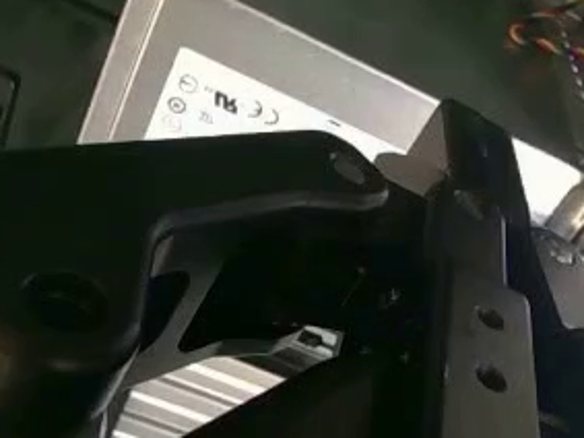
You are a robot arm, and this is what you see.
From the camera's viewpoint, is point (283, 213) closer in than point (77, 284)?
No.
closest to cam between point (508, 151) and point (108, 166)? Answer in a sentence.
Measured from the camera, the closer of point (508, 151) and point (108, 166) is point (108, 166).
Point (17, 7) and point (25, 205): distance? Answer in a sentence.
Going straight from point (17, 7) to point (25, 205) covers 303 mm.
